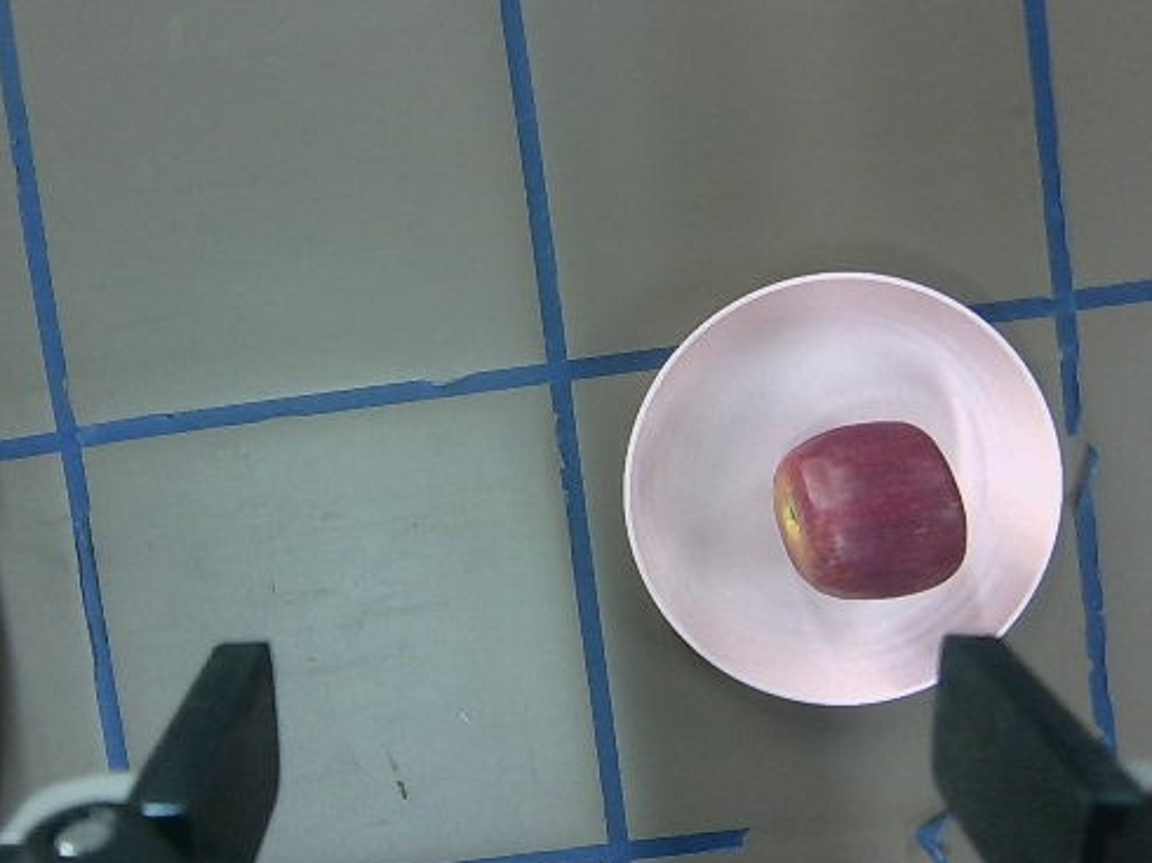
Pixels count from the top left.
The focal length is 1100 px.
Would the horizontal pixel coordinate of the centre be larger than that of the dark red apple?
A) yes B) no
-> B) no
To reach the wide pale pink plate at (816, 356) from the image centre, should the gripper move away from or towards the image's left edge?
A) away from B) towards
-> A) away from
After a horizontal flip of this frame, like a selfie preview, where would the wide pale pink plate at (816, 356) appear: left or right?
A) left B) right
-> A) left
